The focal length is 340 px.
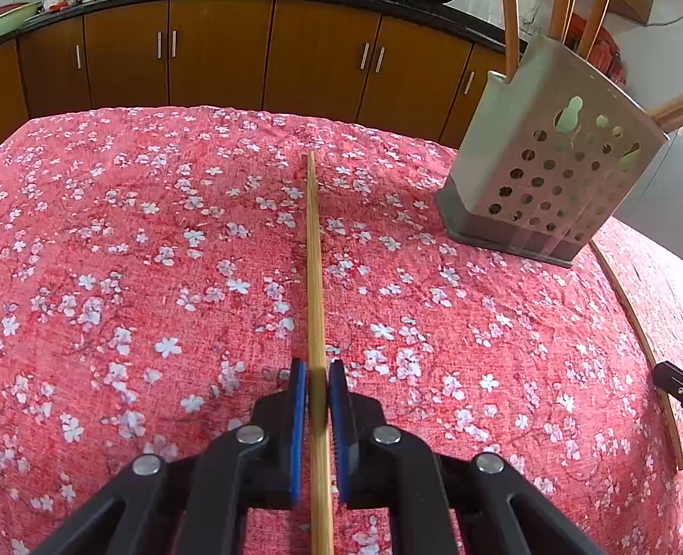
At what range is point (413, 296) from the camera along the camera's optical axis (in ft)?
0.565

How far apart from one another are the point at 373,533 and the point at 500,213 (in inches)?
7.57

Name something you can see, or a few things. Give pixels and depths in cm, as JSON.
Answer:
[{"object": "table", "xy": [44, 261], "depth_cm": 12.9}, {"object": "wooden chopstick", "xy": [314, 261], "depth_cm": 16.5}, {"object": "grey perforated utensil holder", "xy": [547, 173], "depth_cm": 17.2}]

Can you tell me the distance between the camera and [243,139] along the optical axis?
24.1cm

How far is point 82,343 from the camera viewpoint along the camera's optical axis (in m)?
0.110

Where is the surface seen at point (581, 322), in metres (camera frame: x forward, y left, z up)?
(0.195, -0.175, -0.030)

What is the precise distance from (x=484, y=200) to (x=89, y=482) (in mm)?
245

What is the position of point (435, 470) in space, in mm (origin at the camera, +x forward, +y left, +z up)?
(61, -21, -41)

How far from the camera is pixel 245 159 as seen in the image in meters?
0.224

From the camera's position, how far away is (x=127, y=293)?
133 millimetres

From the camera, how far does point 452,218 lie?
21.8 cm

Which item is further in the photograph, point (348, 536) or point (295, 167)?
point (295, 167)

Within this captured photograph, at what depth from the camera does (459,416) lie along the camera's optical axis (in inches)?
5.21

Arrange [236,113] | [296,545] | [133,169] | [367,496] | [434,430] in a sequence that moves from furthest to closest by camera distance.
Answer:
[236,113] > [133,169] > [434,430] > [296,545] > [367,496]

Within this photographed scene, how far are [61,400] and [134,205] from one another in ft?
0.405

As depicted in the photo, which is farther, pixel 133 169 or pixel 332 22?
pixel 332 22

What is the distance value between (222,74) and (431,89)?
32.30 inches

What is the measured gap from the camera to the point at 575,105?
0.132 metres
